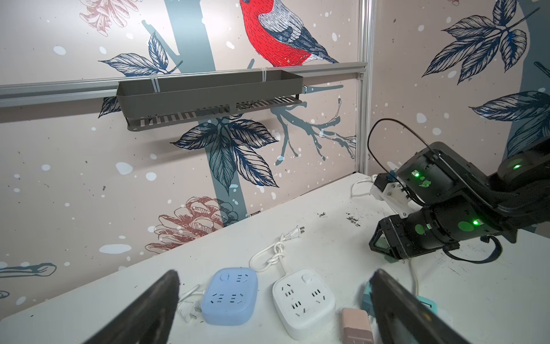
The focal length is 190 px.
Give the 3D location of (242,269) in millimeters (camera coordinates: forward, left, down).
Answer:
(421, 68, 208)

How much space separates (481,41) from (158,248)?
0.995m

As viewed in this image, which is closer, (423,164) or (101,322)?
(423,164)

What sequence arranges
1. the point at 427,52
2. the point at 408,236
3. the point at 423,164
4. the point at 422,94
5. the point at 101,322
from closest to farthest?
the point at 423,164 < the point at 408,236 < the point at 101,322 < the point at 427,52 < the point at 422,94

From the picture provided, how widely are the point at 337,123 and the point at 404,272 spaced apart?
1.792 feet

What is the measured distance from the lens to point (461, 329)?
0.998 feet

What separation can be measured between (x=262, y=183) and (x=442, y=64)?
0.637m

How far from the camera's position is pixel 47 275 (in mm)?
452

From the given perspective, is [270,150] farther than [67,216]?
Yes

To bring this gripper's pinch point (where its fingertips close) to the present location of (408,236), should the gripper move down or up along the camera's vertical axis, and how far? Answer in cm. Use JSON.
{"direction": "down", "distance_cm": 5.9}

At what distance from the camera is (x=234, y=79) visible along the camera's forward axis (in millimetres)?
518

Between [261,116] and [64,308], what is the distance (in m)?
0.649

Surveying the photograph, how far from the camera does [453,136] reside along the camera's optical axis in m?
0.580

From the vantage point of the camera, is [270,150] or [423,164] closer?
[423,164]

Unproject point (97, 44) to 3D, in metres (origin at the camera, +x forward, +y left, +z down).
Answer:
(0.415, 0.380, -0.249)

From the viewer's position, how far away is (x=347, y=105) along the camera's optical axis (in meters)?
0.801

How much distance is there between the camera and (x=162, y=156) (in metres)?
0.524

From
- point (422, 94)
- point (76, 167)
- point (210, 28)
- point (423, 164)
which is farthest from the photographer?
point (422, 94)

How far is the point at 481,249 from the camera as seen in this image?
1.411ft

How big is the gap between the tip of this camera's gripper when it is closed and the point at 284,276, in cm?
34.0

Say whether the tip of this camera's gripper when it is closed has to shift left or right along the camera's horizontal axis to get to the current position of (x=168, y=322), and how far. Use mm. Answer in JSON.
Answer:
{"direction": "left", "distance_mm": 46}

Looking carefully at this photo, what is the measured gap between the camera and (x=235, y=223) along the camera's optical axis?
629mm

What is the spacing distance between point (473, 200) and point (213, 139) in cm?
56.2

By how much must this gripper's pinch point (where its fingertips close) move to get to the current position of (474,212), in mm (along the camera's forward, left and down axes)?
(149, -255, 2)

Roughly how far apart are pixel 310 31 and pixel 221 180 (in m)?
0.552

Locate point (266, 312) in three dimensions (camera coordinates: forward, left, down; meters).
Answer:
(0.362, 0.013, 0.254)

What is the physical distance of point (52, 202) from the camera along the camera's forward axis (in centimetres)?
43.2
